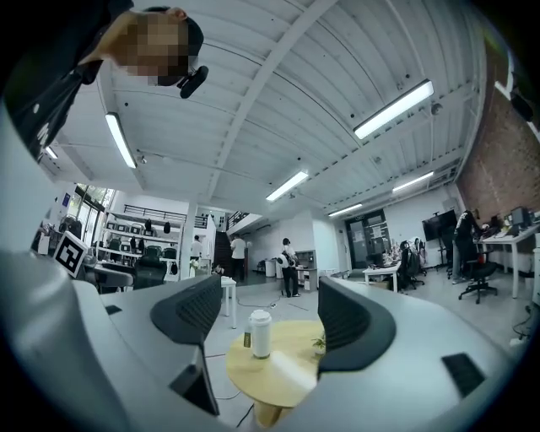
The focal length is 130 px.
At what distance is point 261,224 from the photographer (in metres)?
6.09

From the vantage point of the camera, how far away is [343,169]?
2.30m

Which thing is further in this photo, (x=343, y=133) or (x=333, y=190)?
(x=333, y=190)

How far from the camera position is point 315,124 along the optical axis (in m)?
1.60

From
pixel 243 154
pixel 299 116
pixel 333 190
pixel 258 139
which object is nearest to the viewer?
pixel 299 116

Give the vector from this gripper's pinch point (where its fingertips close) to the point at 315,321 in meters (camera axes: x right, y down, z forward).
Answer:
(0.307, 0.628, 0.523)

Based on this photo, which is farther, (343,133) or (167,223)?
(167,223)

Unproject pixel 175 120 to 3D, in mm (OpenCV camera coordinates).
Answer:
(-1366, -1373, 1360)

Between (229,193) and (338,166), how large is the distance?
289.4cm

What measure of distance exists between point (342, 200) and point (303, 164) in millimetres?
2578

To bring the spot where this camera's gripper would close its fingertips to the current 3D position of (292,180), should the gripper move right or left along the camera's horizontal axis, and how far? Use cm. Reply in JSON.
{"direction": "right", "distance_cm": 45.0}

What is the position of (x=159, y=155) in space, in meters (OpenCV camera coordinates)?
(-1.950, -1.047, 1.758)

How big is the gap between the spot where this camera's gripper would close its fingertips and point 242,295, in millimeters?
4026

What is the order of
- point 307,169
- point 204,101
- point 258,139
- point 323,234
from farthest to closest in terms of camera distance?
point 323,234, point 307,169, point 258,139, point 204,101

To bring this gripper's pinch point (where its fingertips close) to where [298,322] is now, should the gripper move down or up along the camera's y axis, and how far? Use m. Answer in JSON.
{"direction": "down", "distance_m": 0.641}

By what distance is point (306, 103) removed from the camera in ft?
4.29

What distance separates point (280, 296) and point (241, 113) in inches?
161.17

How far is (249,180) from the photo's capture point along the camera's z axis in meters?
3.00

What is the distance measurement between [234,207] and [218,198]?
1.799 feet

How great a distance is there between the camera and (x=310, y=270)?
3613 millimetres

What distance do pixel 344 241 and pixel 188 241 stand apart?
5896mm

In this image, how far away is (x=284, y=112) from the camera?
57.19 inches

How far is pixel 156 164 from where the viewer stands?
212.6 centimetres

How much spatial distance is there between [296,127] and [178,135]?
1888mm

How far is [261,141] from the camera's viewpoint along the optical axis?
193.4 cm

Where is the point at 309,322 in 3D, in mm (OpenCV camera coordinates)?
(257, 687, 635)

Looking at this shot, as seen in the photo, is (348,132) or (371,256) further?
(371,256)
